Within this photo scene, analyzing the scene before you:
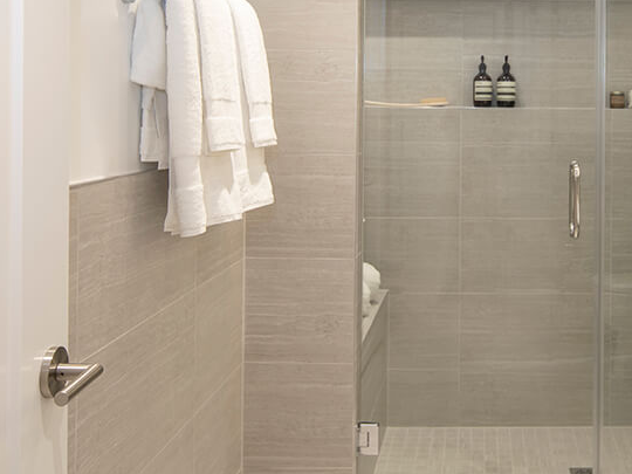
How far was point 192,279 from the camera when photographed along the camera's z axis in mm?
2111

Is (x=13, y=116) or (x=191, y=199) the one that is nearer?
(x=13, y=116)

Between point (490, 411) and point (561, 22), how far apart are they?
1.20m

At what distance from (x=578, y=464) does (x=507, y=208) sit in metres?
0.81

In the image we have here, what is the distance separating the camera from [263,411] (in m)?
2.64

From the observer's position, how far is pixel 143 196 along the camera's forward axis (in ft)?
5.85

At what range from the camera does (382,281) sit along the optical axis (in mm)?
2682

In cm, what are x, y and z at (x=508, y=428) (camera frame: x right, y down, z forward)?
(60, 59, 268)

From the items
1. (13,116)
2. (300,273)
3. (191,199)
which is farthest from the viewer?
(300,273)

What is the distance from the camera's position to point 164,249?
191 centimetres

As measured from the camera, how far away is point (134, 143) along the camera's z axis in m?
1.76

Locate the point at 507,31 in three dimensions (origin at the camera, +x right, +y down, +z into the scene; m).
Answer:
(0.57, -0.61, 2.50)

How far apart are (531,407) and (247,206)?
3.91 feet

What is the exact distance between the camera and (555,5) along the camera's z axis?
2.47 metres

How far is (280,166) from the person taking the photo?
2.57 metres

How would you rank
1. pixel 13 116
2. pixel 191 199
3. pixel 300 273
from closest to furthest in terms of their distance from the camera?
pixel 13 116 → pixel 191 199 → pixel 300 273

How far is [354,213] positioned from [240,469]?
2.59 feet

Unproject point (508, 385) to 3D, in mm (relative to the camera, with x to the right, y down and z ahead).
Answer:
(596, 456, 2665)

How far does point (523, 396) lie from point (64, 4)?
1950 mm

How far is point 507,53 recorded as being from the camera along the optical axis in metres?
2.51

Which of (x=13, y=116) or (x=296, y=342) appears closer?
(x=13, y=116)

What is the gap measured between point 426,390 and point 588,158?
86cm
